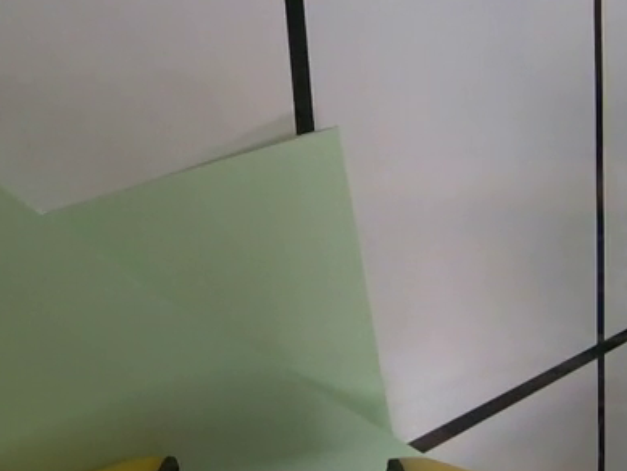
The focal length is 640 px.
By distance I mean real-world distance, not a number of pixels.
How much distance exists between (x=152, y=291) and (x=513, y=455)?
0.106 m

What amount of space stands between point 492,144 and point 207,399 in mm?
84

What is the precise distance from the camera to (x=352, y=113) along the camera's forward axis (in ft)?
0.373

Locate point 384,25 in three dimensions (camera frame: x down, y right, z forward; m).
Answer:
(-0.038, 0.013, 0.118)

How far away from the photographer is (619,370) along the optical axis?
188 mm

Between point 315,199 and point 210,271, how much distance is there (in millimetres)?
23

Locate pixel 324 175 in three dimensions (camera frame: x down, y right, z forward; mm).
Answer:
(-10, 2, 110)

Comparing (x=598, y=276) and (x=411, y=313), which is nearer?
(x=411, y=313)

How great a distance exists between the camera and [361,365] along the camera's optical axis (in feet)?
0.389

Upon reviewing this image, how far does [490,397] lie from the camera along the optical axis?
147 millimetres

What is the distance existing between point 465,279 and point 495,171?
0.025m

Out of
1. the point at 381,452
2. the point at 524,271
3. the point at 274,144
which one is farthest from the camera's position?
the point at 524,271

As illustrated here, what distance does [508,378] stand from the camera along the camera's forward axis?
0.151m

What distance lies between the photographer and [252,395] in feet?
0.337

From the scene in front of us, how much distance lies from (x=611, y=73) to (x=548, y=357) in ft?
0.251

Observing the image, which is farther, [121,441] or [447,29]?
[447,29]

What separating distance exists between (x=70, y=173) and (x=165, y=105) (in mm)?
17

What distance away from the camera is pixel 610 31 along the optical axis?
6.78 inches

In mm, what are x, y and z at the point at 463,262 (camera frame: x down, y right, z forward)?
(6, 32, 137)

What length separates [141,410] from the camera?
90 mm

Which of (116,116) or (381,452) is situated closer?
(116,116)

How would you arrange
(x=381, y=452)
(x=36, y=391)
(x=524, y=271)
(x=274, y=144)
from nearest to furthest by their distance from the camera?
(x=36, y=391)
(x=274, y=144)
(x=381, y=452)
(x=524, y=271)

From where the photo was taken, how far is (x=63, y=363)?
82 mm
